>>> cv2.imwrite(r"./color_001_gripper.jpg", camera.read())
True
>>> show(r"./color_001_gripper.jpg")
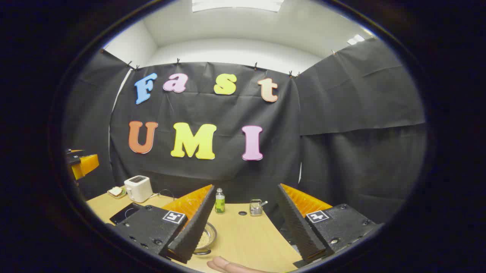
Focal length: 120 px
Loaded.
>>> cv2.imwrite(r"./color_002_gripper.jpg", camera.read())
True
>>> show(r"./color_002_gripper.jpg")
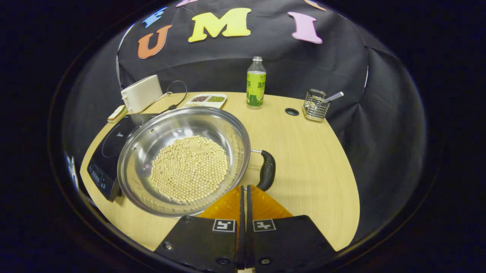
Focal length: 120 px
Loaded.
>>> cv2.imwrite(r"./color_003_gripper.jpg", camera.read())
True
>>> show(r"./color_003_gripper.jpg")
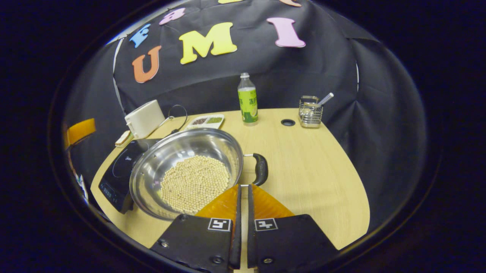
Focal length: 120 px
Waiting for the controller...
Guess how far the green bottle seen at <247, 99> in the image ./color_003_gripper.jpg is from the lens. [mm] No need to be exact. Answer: 389 millimeters.
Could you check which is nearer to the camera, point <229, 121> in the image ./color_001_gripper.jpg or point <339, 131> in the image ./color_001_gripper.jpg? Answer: Point <339, 131> in the image ./color_001_gripper.jpg.
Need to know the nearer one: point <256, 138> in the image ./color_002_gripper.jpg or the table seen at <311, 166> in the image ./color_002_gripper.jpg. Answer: The table seen at <311, 166> in the image ./color_002_gripper.jpg.
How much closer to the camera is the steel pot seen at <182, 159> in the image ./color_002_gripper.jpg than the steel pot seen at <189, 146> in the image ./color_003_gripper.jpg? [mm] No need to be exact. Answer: 80 millimeters.
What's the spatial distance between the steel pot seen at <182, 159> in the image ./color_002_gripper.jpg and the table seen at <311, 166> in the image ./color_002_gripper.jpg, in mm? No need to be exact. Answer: 294 millimeters.
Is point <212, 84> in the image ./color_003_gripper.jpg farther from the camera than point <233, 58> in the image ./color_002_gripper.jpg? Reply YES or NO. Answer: YES.
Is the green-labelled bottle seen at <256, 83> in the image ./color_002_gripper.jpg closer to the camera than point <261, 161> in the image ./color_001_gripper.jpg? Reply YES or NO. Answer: YES.
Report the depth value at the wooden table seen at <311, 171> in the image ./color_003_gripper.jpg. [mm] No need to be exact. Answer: 246 millimeters.
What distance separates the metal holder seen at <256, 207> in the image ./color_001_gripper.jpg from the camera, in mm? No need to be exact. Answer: 616 millimeters.
